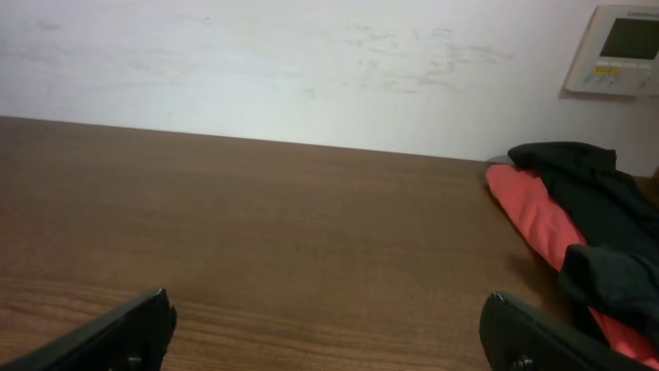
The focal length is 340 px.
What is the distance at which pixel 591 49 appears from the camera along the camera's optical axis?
517 mm

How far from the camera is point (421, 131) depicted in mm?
606

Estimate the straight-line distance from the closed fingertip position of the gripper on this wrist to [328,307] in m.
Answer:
0.23

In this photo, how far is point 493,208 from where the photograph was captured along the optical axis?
1.570ft

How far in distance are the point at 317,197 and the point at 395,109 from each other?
0.23 meters

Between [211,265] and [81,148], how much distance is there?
39.0 cm

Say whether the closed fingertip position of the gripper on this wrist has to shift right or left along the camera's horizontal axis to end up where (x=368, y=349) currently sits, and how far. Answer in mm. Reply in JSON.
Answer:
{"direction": "right", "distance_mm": 34}

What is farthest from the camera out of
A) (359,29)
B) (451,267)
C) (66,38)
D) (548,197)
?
(66,38)

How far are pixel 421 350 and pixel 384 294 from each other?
0.208ft

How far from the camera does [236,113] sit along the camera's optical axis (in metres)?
0.62

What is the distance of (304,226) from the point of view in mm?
414

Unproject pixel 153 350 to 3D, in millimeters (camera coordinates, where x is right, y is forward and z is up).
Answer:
(-45, 86, -43)

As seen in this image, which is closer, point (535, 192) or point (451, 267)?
point (451, 267)

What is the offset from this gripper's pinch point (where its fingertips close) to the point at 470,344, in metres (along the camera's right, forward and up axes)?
(0.123, 0.188, -0.102)

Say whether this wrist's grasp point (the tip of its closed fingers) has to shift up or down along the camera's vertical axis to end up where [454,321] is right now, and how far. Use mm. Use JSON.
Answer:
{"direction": "down", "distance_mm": 90}

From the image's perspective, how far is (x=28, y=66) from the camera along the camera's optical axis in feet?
1.98

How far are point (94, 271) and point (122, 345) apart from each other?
317mm

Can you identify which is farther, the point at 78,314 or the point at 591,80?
the point at 591,80

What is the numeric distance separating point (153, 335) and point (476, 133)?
0.62 metres

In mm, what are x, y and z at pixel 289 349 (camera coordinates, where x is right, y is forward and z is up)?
(-30, 268, -133)

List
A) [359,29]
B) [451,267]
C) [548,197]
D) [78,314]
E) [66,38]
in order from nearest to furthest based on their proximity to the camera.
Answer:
[78,314], [451,267], [548,197], [359,29], [66,38]

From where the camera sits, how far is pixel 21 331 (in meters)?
0.27

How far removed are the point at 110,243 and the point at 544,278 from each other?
47.4cm

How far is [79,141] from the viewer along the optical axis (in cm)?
58.1

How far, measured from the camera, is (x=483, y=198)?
503mm

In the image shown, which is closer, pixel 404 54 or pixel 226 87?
pixel 404 54

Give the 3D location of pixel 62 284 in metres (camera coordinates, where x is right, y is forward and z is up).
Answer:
(-0.247, 0.309, -0.094)
